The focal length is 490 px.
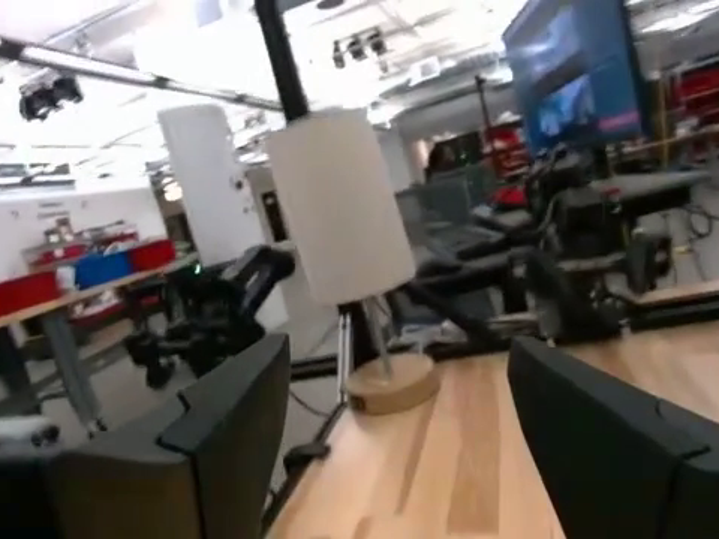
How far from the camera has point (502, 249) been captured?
125.0 cm

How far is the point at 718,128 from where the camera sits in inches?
199.23

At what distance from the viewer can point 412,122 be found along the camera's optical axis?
16.863 feet

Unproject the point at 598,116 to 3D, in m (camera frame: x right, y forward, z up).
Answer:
(0.541, 1.102, 0.348)

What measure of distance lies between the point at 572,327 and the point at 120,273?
3773 millimetres

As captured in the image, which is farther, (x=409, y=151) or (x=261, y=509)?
(x=409, y=151)

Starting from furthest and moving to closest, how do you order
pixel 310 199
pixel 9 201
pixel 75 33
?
1. pixel 9 201
2. pixel 75 33
3. pixel 310 199

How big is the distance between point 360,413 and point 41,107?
5572mm

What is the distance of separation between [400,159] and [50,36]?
3.231 m

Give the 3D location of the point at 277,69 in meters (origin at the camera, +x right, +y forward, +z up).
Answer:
(-0.131, 0.779, 0.321)

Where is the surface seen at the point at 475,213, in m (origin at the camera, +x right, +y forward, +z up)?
(0.381, 1.605, 0.184)

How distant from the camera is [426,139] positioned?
5.184 m

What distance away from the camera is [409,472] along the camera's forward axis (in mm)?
535

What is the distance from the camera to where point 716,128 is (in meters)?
5.062

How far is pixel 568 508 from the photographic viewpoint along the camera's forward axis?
0.082 m

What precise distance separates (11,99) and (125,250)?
245.1cm

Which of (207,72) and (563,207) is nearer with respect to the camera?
(563,207)

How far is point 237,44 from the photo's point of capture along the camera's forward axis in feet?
13.740

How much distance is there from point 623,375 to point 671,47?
5.627m

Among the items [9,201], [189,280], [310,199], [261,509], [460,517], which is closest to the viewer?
[261,509]

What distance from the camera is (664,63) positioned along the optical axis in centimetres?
492.0

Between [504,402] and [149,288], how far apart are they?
4.099m

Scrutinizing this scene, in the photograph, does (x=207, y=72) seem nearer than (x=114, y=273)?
No
